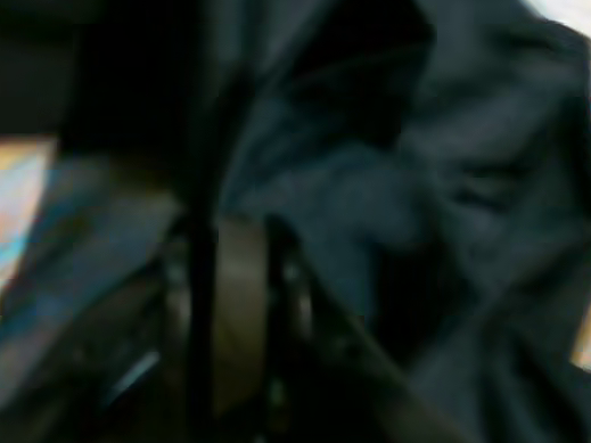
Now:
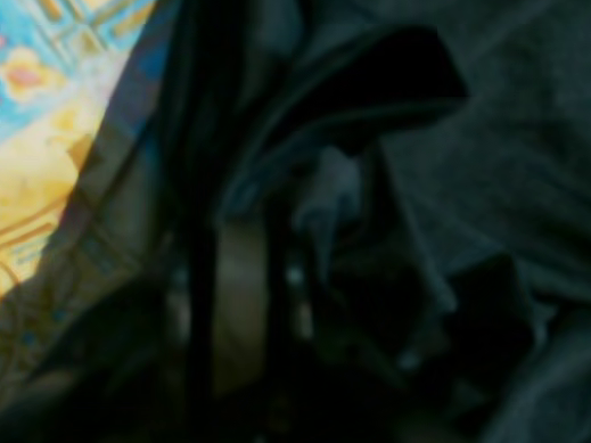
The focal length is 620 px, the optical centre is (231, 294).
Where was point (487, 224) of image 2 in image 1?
hidden
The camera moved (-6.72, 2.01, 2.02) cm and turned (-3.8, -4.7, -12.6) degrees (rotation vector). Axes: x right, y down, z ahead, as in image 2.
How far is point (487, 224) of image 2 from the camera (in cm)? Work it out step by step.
Same point in image 1: hidden, so can't triangulate
Depth by eye ≈ 19.8 cm
